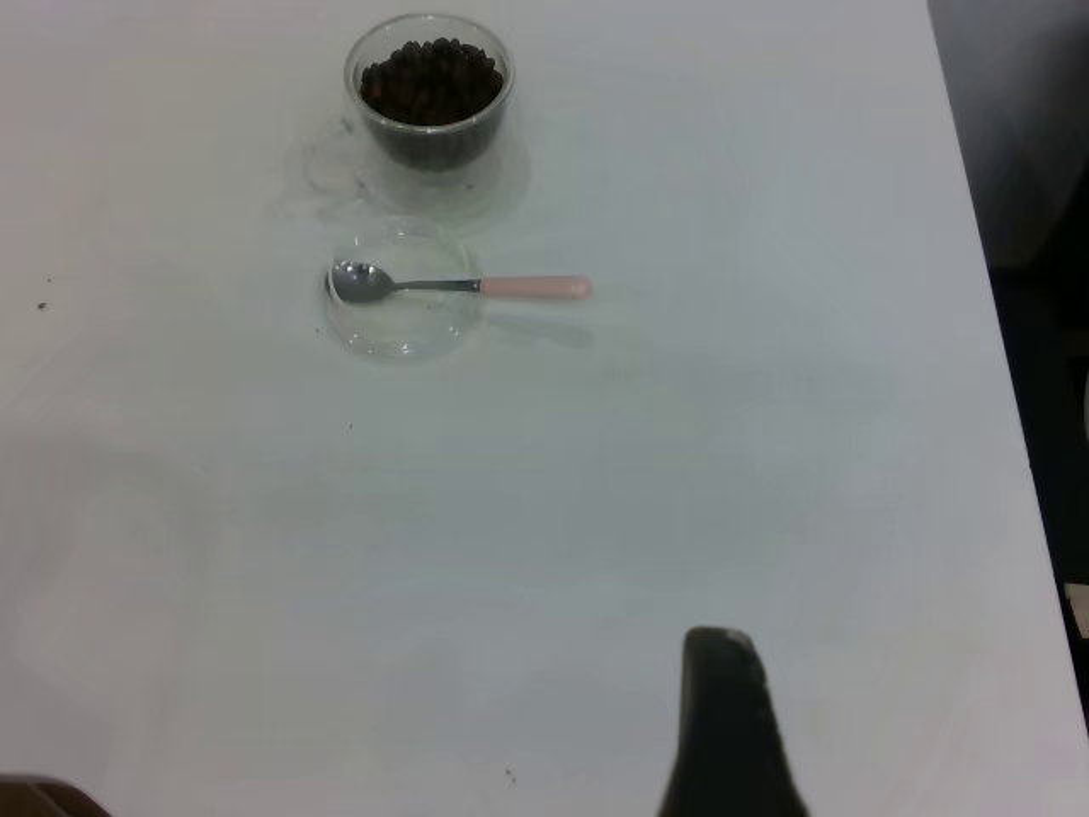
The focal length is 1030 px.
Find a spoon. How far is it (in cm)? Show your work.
Position in the image: (361, 281)
Edge pixels: (327, 280), (587, 297)
Size in the image = sqrt((587 - 327)^2 + (297 - 280)^2) = 261 px
Actual size ≈ 13.9 cm
Distance from the camera = focal length * actual size / size in the image = 1030 * 13.9 / 261 = 54.9 cm
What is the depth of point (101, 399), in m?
0.526
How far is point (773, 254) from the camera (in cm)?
57.6
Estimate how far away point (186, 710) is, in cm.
45.2
